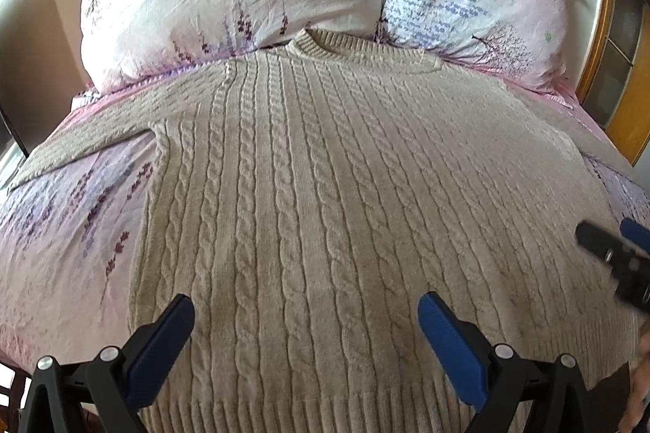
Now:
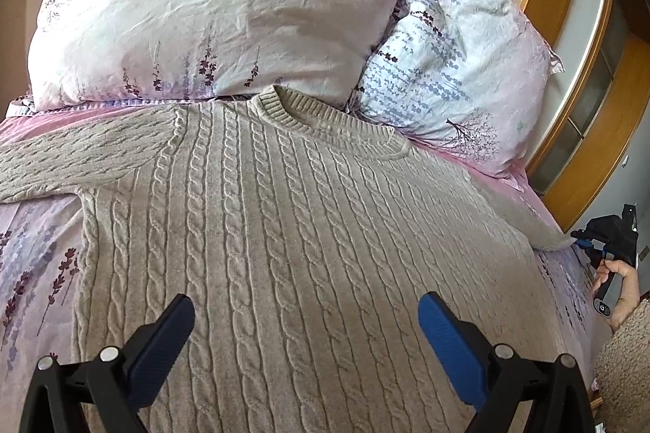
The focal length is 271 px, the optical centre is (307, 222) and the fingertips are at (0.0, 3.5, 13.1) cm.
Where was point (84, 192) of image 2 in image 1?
[156, 123]
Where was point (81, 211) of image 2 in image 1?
[155, 139]
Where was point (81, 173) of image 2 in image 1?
[152, 116]
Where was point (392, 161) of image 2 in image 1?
[424, 74]
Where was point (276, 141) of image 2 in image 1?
[313, 69]
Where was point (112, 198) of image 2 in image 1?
[180, 121]
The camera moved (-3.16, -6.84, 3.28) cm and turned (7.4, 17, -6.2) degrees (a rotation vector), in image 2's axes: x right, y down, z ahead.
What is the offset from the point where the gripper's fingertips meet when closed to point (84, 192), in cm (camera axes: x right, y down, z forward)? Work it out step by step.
Match in image 1: (156, 123)
Lens distortion: too large to triangulate
Estimated depth ≈ 15.5 cm
Right of the camera ≈ -17.2 cm
Down from the camera ≈ -2.3 cm
Offset = (right, down, depth) − fingertips = (-17.2, -2.3, 15.5) − (0.0, 3.5, 13.1) = (-17.2, -5.8, 2.4) cm
Is that point where the fingertips would close? no
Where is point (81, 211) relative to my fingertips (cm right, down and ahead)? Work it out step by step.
Match in image 1: (155, 139)
Lens distortion: too large to triangulate
Estimated depth ≈ 16.1 cm
Right of the camera ≈ -18.2 cm
Down from the camera ≈ -0.9 cm
Offset = (right, down, depth) − fingertips = (-18.2, -0.9, 16.1) − (0.0, 3.5, 13.1) = (-18.2, -4.4, 3.0) cm
Is that point where the fingertips would close? no
